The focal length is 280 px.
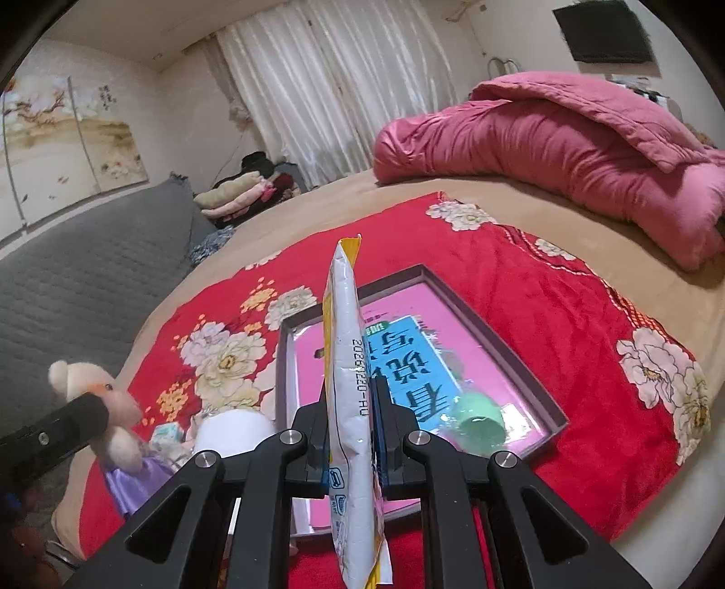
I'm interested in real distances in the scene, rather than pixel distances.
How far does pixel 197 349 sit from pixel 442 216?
2.005ft

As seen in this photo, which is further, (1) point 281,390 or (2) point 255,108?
(2) point 255,108

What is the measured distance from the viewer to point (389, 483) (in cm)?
6.5

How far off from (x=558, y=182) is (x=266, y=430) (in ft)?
2.323

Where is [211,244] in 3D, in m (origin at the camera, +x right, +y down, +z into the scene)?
(-0.815, -0.366, 1.382)

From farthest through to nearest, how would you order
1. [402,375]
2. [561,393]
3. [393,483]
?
[402,375] → [561,393] → [393,483]

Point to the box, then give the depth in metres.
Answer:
(483, 349), 0.270 metres

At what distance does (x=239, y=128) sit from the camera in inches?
87.18

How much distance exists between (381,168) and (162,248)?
1113mm

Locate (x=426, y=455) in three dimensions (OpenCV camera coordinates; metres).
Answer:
(0.020, 0.041, 0.071)

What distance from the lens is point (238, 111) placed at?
6.744ft

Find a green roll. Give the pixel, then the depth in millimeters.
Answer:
(480, 423), 172 millimeters

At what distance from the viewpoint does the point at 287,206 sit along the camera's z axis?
58.97 inches

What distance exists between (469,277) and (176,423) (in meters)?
0.468

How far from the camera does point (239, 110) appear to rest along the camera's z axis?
2.053m

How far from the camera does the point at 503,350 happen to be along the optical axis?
0.775 feet

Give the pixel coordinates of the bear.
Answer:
(122, 447)

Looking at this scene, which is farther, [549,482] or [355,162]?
[355,162]

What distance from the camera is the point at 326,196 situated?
52.36 inches

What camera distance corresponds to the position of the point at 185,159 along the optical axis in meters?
2.034

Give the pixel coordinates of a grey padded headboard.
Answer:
(81, 280)
